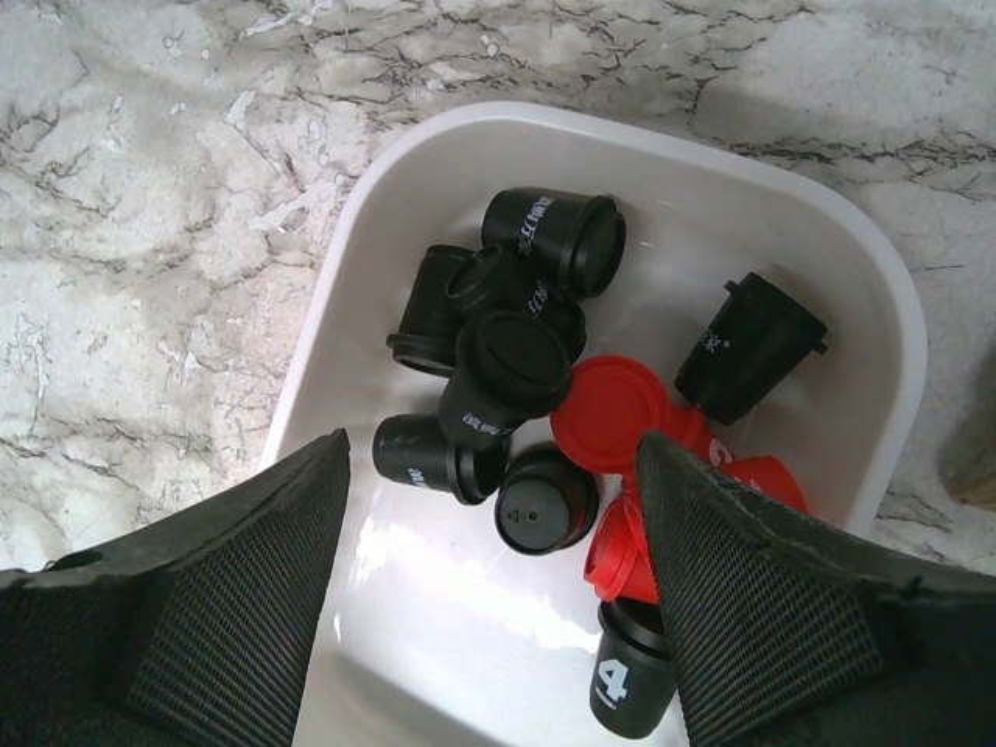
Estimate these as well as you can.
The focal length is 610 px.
[request] After going 7.1 cm forward, am I still short of the white storage basket near (872, 265)? (yes/no)
[reply] no
[request] Estimate the left/right move needed to align the gripper with the white storage basket near (872, 265).
[reply] right 9.6 cm
